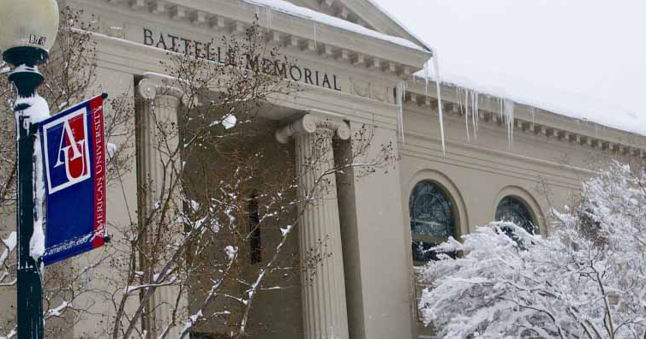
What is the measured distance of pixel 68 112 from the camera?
26.6 feet

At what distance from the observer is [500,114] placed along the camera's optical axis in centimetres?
3047

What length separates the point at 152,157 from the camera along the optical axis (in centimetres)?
2179

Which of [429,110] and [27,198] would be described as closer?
[27,198]

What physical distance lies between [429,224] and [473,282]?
21.1 ft

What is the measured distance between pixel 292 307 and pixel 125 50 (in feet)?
24.3

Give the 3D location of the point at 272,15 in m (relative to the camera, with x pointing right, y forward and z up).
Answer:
(-1.04, 23.85, 3.20)

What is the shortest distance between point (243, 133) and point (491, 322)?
6540 millimetres

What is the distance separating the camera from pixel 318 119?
81.5 feet

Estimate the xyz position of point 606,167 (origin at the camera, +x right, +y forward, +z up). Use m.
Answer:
(8.23, 32.81, 0.06)

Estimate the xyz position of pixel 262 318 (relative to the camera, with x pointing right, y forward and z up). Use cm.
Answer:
(-140, 2671, -347)

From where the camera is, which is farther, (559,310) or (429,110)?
(429,110)

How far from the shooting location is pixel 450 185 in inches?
1175

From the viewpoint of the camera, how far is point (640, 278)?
23464mm

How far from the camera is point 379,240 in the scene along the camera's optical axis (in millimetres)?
25432

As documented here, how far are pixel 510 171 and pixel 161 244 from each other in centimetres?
1887

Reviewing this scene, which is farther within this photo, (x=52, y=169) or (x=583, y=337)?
(x=583, y=337)

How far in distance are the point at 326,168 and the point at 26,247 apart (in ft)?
52.5

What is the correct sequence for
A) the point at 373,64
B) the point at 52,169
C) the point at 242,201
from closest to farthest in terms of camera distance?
the point at 52,169, the point at 242,201, the point at 373,64

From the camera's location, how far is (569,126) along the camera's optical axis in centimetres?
3212

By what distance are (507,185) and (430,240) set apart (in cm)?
342

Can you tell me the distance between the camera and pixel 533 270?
2321 cm

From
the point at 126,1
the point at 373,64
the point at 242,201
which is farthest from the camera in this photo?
the point at 373,64
